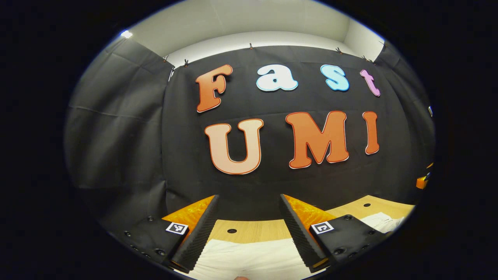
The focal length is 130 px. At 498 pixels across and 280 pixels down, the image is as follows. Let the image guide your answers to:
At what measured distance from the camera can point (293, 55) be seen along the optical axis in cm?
59.4

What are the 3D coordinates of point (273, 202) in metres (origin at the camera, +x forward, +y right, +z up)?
(0.639, 0.144, -0.400)

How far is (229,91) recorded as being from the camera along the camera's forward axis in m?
0.65

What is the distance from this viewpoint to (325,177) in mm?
578

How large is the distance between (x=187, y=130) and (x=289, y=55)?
863 millimetres

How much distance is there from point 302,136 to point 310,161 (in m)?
0.15

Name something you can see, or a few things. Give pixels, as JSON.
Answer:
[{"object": "white trousers", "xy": [249, 259]}]

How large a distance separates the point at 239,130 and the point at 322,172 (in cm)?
51.9

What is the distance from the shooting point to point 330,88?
1.895 ft

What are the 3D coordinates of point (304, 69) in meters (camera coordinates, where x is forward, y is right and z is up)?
(0.586, 0.344, 0.503)

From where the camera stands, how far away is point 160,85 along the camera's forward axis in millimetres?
650

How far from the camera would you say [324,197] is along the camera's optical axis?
1.911ft

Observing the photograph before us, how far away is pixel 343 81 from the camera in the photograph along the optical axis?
566mm

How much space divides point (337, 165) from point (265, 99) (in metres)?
0.59

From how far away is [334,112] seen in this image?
0.56 meters
